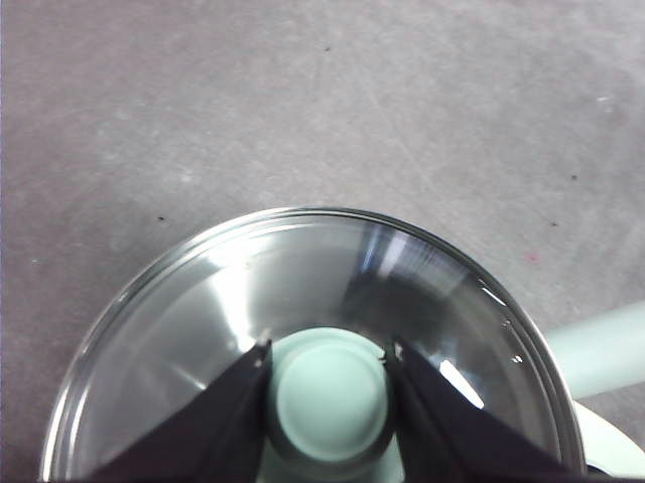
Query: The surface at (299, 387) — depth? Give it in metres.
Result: Around 0.100 metres.
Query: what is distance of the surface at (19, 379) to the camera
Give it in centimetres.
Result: It's roughly 27.5 centimetres from the lens.
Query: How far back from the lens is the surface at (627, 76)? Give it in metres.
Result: I'd say 0.433 metres.
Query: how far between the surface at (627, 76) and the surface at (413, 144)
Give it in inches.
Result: Approximately 9.1 inches.
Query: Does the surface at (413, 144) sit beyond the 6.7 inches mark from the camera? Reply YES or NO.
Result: YES
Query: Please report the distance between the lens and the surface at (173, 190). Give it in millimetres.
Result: Roughly 344 millimetres from the viewpoint.
